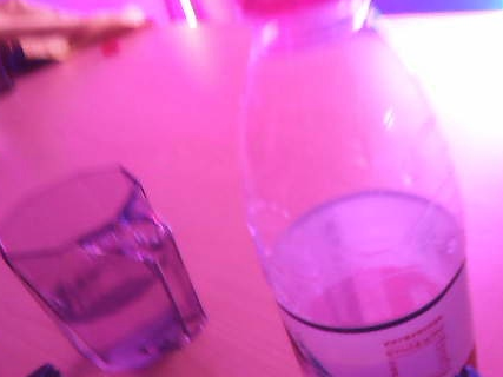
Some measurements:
(1) Which way would a fan aimed from the mug at the bottle @ x=363, y=249 push the air, left or right as seen by the camera?
Solution: right
(2) If the bottle @ x=363, y=249 were turned to face toward the mug, which way would it face in the image, left or right?
Solution: left
(3) First claim: the mug is not nearer the camera than the bottle @ x=363, y=249. Second claim: the bottle @ x=363, y=249 is not nearer the camera than the mug. Which is mistaken, the second claim or the first claim?
Solution: the second claim
